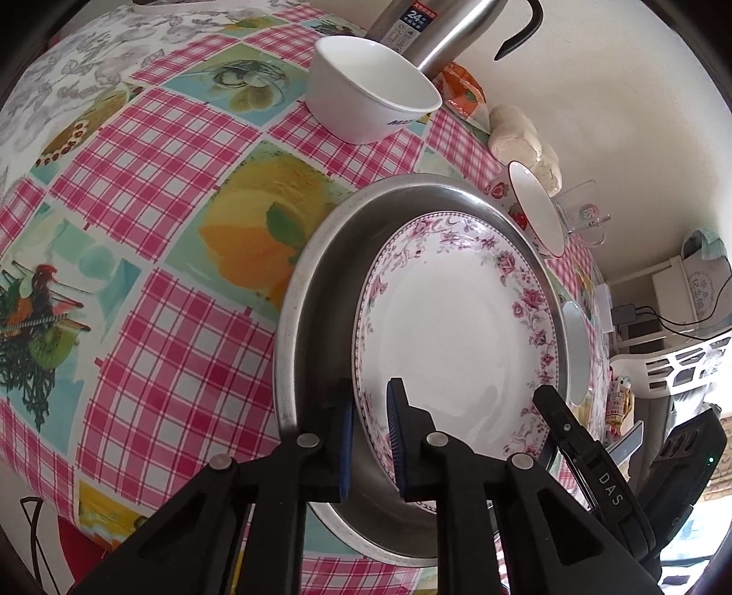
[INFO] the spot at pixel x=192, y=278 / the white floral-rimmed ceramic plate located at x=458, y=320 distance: 0.16 m
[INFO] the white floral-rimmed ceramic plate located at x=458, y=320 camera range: 0.18 m
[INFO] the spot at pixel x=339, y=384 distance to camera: 0.10 m
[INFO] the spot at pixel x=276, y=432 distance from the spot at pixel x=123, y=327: 0.10 m
